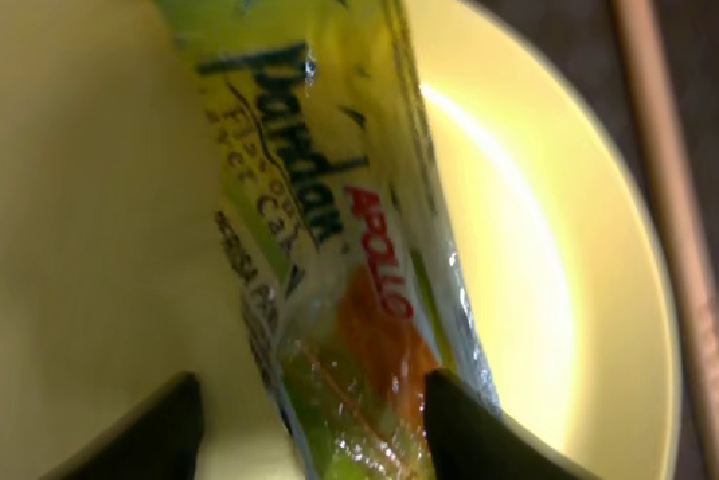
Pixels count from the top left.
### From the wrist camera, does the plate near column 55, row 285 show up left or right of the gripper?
Left

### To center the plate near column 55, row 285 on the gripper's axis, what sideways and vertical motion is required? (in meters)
0.052 meters to the left / 0.024 meters up

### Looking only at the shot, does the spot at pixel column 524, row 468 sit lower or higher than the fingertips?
Lower

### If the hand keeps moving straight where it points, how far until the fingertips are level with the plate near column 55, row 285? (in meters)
0.006 meters

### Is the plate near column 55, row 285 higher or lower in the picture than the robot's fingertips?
Higher

